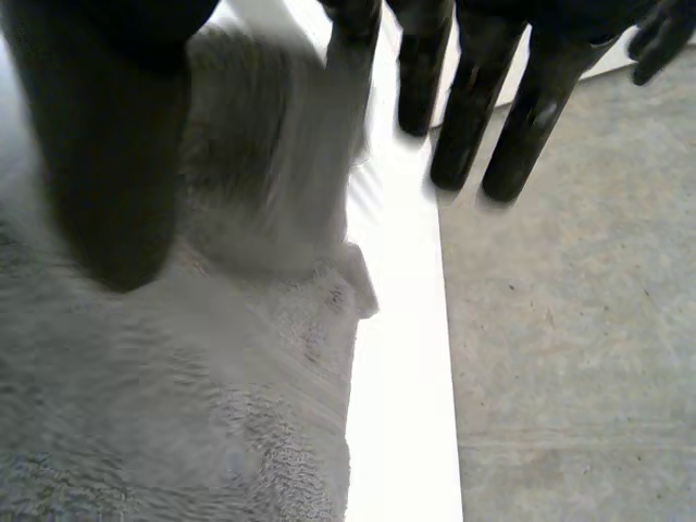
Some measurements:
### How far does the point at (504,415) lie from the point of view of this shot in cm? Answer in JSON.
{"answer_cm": 55.9}

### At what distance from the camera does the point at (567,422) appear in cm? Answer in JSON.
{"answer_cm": 52.3}

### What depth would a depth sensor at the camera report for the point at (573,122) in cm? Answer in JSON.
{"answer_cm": 71.0}

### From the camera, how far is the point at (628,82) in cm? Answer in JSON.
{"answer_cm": 69.6}

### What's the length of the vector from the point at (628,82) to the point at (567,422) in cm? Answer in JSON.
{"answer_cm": 55.5}

